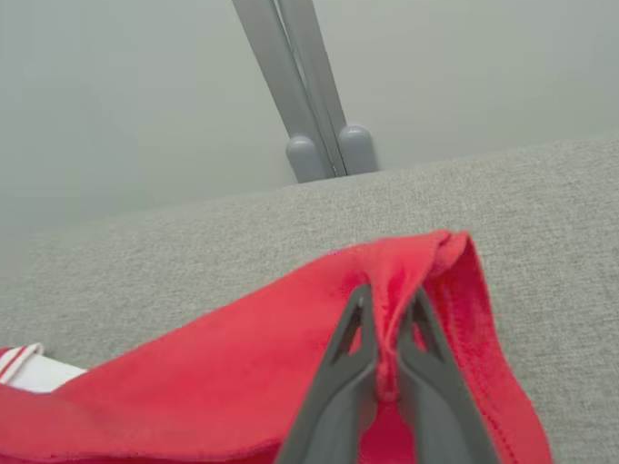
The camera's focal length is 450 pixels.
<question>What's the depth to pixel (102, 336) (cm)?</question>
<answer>About 21.9 centimetres.</answer>
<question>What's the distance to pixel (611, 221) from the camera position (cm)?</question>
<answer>About 18.0 centimetres.</answer>
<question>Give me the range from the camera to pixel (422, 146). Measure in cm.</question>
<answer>About 55.7 centimetres.</answer>
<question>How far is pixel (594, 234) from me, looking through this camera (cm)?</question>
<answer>About 17.7 centimetres.</answer>
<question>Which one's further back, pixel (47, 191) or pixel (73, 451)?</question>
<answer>Pixel (47, 191).</answer>
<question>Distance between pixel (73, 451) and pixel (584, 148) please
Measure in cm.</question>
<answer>About 26.6 centimetres.</answer>
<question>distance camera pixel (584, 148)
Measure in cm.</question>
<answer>About 23.1 centimetres.</answer>
